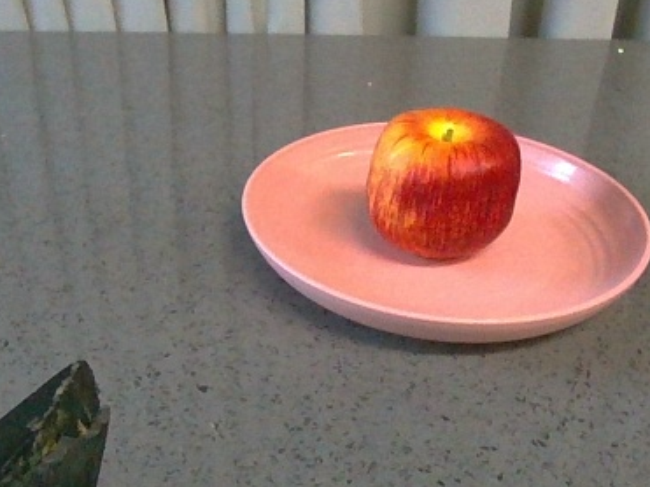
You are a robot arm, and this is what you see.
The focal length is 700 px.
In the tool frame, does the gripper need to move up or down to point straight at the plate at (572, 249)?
down
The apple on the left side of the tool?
no
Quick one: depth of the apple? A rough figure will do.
30cm
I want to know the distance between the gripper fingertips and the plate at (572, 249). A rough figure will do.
27cm
